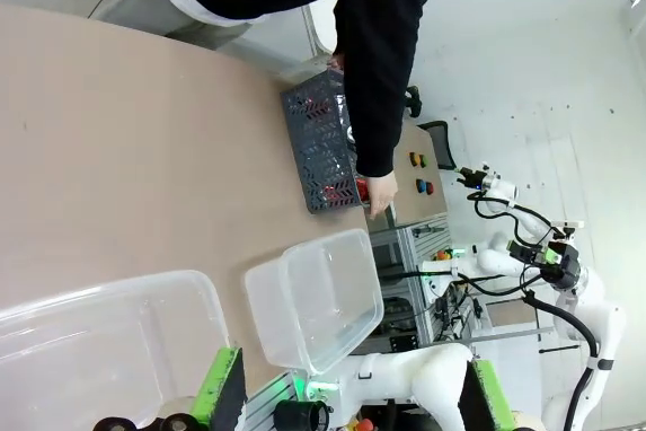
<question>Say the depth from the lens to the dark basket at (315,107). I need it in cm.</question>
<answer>79.5 centimetres.</answer>
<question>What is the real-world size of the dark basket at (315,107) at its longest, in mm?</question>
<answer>275 millimetres.</answer>
